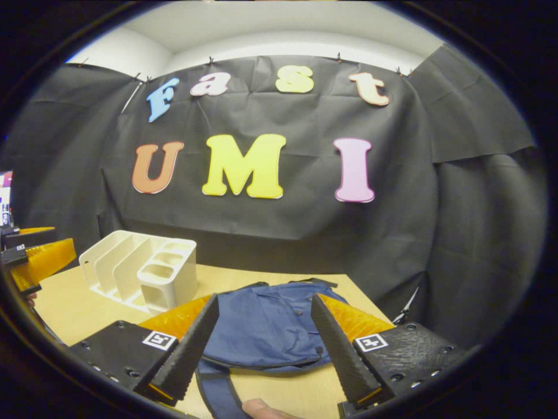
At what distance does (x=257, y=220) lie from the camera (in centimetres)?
75.7

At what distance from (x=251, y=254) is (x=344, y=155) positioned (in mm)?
591

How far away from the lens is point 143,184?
75.7cm

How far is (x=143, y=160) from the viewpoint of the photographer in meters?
0.752

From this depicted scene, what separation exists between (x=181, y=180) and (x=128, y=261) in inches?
19.38

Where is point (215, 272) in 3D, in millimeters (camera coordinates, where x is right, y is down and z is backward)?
(-260, 291, -714)

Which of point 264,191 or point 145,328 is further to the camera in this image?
point 264,191

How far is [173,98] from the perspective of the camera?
729 millimetres

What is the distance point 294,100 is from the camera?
2.456 feet

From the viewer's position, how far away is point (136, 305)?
0.337 m

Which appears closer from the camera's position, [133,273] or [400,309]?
[133,273]

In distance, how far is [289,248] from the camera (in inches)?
29.56

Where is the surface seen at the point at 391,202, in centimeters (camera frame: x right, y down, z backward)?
(46.4, -4.2, -68.9)

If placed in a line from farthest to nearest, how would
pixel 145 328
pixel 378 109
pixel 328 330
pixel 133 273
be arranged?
pixel 378 109, pixel 133 273, pixel 328 330, pixel 145 328

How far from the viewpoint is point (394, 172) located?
0.674 meters

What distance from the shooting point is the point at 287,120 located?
2.495ft

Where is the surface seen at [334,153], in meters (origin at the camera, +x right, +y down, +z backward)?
(0.229, -0.264, -0.732)

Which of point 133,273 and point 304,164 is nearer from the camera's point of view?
point 133,273

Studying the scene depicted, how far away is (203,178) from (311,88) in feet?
2.329

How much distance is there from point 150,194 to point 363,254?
101.6 cm

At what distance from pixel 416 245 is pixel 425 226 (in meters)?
0.106

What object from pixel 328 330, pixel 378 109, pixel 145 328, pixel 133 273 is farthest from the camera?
pixel 378 109

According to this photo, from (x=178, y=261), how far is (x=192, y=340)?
0.457 meters
